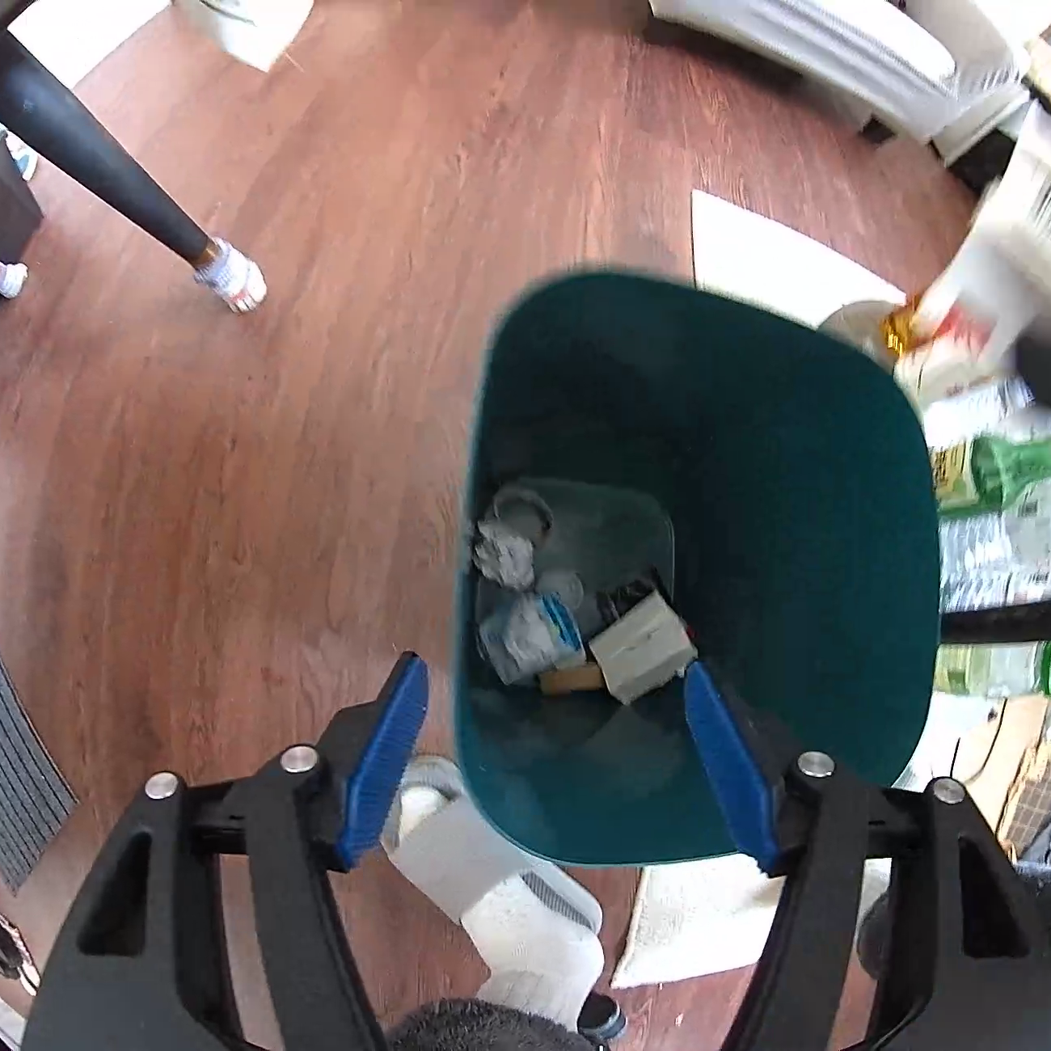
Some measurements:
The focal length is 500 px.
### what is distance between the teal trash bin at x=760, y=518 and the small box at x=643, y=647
I'd say 13.5 centimetres.

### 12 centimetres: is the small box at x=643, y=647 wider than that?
No.

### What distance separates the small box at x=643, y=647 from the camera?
That's 38.2 centimetres.

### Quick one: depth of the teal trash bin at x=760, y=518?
Its depth is about 33.7 centimetres.

